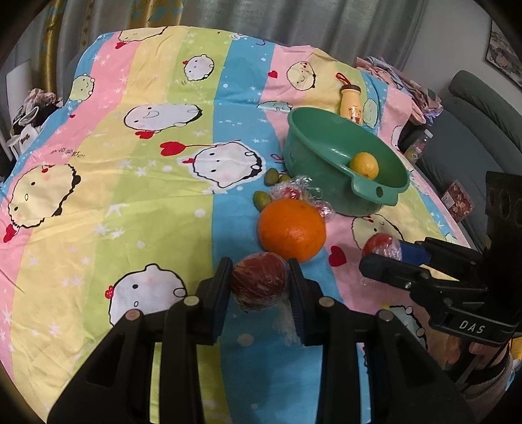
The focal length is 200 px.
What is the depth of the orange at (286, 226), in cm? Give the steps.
Real size ≈ 6.3 cm
Edge pixels: (260, 214), (323, 244)
Size in the image = √((323 - 260)² + (244 - 214)²) = 70 px
Depth = focal length · real size / size in the image = 200 · 6.3 / 70 = 18.0 cm
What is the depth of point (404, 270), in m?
0.102
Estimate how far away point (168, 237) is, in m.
0.176
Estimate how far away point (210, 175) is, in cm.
24.7
